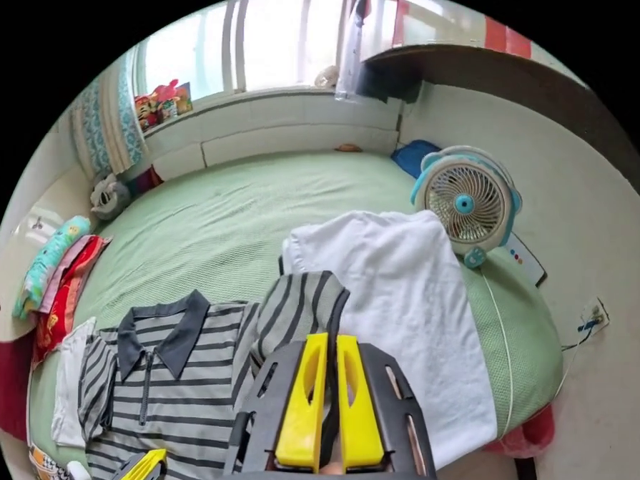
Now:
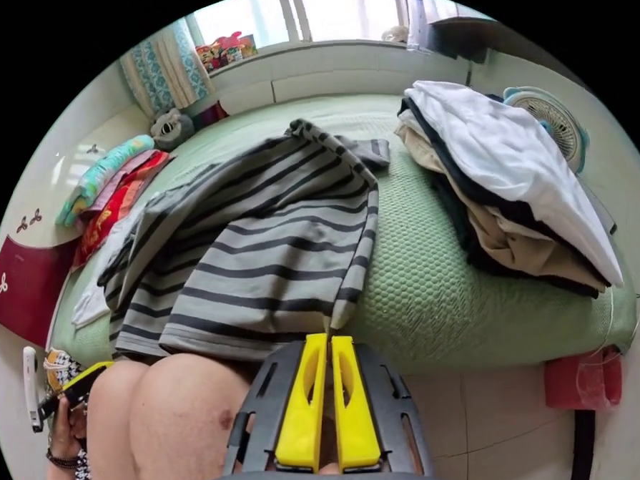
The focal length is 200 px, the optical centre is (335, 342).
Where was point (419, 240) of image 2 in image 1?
hidden
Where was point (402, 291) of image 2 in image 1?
out of view
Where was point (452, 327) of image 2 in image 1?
out of view
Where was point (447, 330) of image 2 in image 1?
out of view
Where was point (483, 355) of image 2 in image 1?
out of view
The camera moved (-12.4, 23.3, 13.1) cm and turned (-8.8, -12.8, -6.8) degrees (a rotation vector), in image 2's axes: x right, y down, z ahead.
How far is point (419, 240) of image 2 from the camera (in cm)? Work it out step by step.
In image 1: hidden, so can't triangulate
Depth ≈ 20.3 cm
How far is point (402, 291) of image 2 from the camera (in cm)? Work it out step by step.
In image 1: out of view, so can't triangulate
Depth ≈ 19.9 cm
